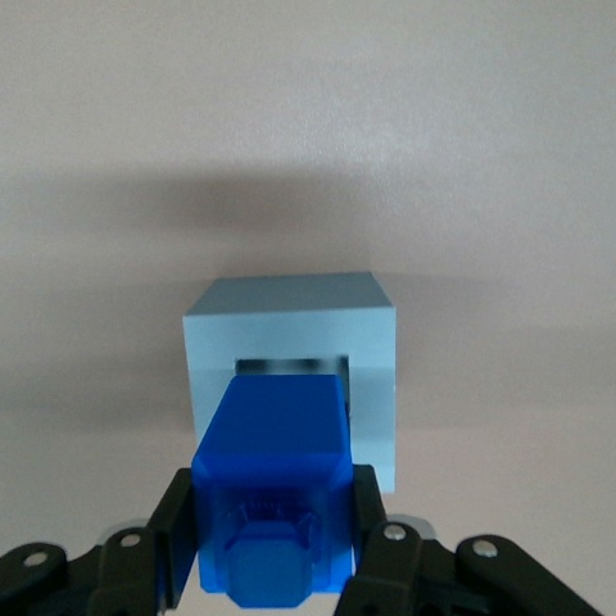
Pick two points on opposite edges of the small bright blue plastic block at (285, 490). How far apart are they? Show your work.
Actual size ≈ 4.2 cm
Edge pixels: (195, 490), (350, 490)
Size in pixels = 350 − 195 = 155 px
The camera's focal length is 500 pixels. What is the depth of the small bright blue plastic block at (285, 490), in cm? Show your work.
Distance = focal length × actual size ÷ size in pixels = 500 × 4.2 ÷ 155 = 13.5 cm
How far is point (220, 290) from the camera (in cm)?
25.6
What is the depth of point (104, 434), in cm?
30.6
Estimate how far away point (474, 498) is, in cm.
31.6
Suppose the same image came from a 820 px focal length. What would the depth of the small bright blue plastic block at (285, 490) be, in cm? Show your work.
Distance = focal length × actual size ÷ size in pixels = 820 × 4.2 ÷ 155 = 22.2 cm
